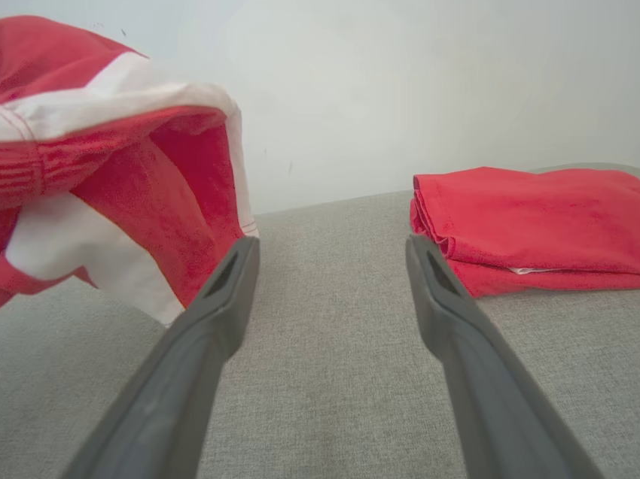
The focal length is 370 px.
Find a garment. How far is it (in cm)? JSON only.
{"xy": [65, 179], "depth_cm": 14.0}
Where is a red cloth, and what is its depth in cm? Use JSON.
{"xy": [577, 222], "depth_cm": 27.5}
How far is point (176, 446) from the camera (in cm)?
5.9
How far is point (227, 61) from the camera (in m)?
0.522
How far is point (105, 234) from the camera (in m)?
0.159
